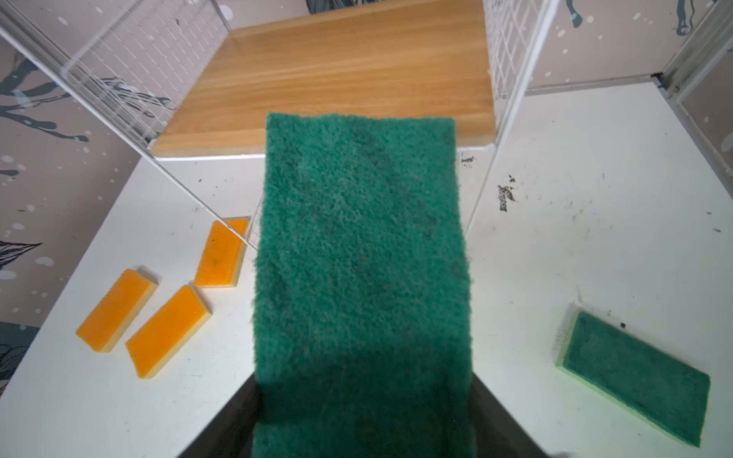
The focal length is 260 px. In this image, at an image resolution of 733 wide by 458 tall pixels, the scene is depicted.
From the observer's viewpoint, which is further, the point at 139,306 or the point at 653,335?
the point at 139,306

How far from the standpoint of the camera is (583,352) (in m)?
0.30

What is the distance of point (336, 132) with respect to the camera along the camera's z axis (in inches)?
3.56

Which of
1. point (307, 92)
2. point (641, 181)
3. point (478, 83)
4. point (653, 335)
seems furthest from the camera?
point (641, 181)

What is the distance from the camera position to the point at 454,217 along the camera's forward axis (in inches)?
3.45

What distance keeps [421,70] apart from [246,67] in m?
0.18

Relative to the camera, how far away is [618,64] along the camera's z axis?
1.601 ft

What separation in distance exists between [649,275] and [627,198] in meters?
0.11

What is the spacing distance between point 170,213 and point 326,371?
0.62 meters

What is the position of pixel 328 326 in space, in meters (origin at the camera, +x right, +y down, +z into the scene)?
(-0.012, 0.028, 0.080)

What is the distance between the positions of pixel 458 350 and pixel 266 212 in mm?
72

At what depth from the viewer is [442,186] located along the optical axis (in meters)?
0.09

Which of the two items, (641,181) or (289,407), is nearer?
(289,407)

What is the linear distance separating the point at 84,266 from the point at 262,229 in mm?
697

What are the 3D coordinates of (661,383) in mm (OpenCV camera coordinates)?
(304, 150, 275)

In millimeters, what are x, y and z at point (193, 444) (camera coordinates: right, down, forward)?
(-40, 47, 61)

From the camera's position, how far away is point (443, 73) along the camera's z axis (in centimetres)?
19.5

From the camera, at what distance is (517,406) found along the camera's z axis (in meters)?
0.30

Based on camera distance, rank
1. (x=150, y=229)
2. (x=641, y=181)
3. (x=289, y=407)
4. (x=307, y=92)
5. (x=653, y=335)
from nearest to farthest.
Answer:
(x=289, y=407) → (x=307, y=92) → (x=653, y=335) → (x=641, y=181) → (x=150, y=229)

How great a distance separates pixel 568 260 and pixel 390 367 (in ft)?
1.29

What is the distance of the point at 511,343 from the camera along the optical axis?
0.33 meters

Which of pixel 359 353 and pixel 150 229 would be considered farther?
pixel 150 229

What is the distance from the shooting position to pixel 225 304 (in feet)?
1.42
